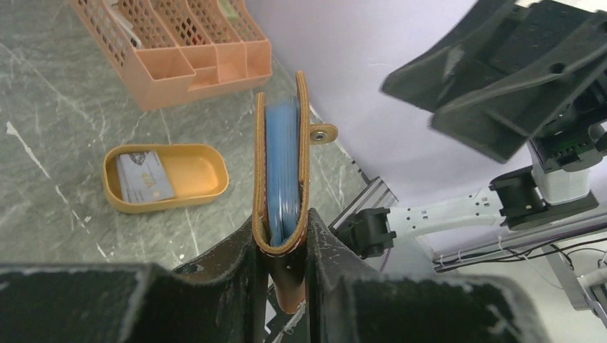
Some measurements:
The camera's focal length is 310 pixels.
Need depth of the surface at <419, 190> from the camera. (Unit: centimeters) 84.2
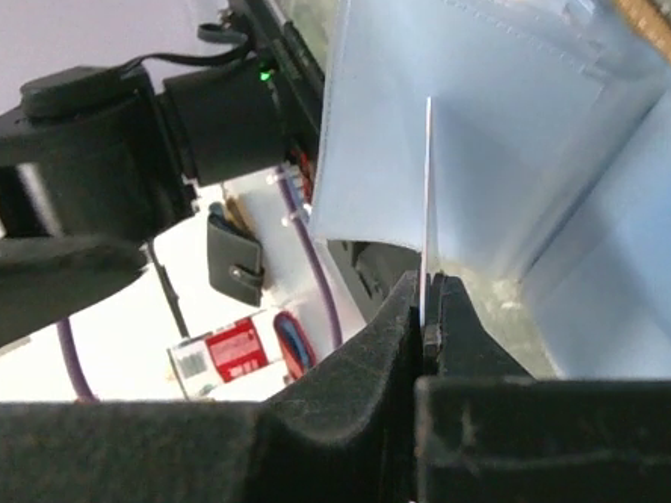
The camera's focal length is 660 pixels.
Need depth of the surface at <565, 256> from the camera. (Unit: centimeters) 16.2
